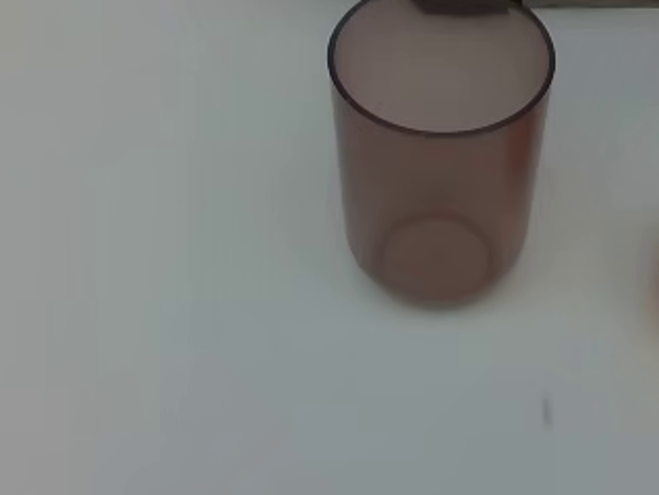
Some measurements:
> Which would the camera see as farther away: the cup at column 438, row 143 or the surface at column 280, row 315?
It's the surface at column 280, row 315.
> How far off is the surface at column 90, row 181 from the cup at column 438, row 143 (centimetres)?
The distance is about 16.7 centimeters.
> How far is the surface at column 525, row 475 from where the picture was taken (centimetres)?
Roughly 40.3 centimeters.
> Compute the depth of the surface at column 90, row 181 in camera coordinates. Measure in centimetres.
That's 48.2 centimeters.
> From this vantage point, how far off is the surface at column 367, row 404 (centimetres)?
About 42.1 centimeters.
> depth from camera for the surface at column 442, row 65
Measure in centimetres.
Maybe 41.8 centimeters.
